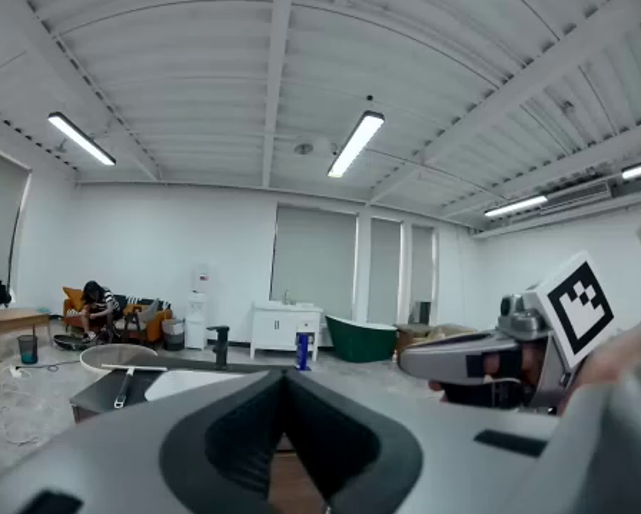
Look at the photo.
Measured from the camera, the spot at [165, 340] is 2.38 metres away.
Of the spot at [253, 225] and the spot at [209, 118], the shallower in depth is the spot at [209, 118].
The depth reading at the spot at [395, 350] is 3.38 metres.
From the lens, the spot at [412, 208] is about 4.06 metres away.
